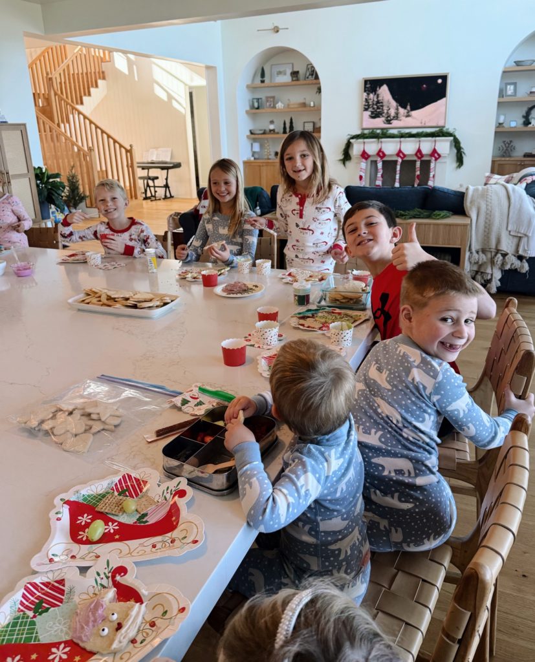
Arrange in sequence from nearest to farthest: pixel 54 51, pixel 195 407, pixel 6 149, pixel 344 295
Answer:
pixel 195 407 → pixel 344 295 → pixel 6 149 → pixel 54 51

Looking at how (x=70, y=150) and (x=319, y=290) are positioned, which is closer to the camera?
(x=319, y=290)

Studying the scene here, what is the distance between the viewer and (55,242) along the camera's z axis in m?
3.53

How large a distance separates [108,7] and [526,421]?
19.5ft

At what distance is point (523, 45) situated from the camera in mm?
7211

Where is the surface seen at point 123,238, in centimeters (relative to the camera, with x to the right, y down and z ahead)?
(-84, -54, 290)

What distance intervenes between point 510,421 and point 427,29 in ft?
25.4

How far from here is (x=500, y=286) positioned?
4457 millimetres

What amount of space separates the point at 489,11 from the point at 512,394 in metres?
7.63

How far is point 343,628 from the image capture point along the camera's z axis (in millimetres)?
463

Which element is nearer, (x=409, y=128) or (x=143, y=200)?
(x=409, y=128)

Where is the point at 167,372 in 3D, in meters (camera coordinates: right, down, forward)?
(-0.28, 0.12, 1.40)

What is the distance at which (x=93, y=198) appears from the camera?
8906 mm

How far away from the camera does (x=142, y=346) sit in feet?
5.16

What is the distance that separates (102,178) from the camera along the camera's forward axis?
30.0 feet

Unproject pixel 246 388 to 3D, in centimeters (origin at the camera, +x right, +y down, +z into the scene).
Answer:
(-5, 15, 129)

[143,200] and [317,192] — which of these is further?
[143,200]

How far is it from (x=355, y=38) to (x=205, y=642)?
8.28 meters

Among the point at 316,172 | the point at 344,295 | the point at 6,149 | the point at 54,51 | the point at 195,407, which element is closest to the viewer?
the point at 195,407

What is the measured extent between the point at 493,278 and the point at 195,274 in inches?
121

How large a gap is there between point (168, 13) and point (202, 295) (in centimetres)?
433

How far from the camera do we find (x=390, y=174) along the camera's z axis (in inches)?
320

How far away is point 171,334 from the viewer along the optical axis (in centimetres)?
167
